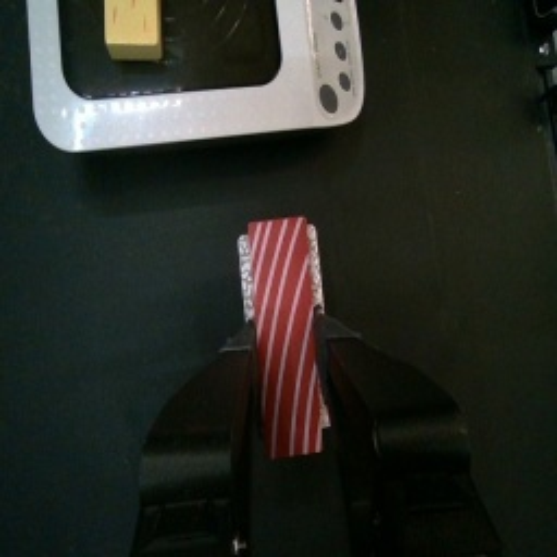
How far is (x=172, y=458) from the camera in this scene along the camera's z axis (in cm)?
7.0

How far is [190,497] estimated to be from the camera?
69mm

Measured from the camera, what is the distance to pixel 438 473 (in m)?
0.07

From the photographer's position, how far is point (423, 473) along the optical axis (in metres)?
0.07

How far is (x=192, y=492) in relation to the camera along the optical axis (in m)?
0.07

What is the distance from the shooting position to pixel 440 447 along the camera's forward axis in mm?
71

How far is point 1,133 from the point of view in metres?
0.17

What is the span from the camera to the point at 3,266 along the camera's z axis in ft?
0.56
